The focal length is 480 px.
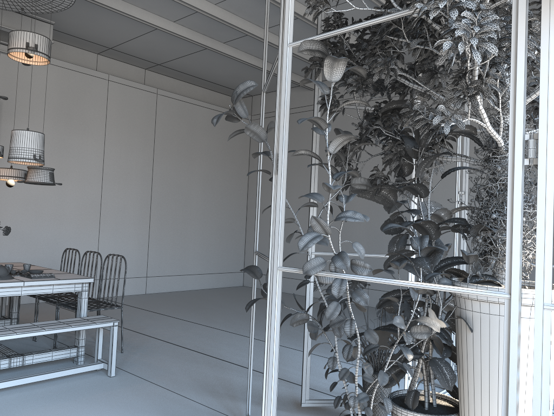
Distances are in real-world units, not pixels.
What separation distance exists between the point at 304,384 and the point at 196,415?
2.60ft

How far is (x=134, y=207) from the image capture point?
344 inches

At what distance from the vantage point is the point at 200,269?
32.4 ft

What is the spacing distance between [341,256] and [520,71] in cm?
98

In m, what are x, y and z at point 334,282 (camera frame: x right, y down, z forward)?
(0.27, 0.35, 2.23)

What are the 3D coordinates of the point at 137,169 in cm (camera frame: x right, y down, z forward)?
(-256, -71, 878)

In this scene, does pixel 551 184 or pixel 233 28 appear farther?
pixel 233 28

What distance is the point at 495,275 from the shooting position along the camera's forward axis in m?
2.55

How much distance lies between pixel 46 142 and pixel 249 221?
15.2 feet

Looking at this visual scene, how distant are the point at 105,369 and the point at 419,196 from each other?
3.02 m

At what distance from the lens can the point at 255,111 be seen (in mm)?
10883

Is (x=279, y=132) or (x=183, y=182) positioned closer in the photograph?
(x=279, y=132)

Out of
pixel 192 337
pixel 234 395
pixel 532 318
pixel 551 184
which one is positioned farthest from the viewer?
pixel 192 337

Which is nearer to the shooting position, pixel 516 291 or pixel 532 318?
pixel 516 291

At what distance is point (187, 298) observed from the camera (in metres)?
8.65

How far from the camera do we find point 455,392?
9.14 feet

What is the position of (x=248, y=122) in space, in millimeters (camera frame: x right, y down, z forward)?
(-657, -1934, 10888)

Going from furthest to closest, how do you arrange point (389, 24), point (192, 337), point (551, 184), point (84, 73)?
point (84, 73)
point (192, 337)
point (389, 24)
point (551, 184)

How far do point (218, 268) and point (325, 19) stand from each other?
7.83m

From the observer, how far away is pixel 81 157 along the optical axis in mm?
8000

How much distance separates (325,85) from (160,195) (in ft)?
24.5

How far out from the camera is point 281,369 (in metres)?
4.56

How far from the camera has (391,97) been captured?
8592mm
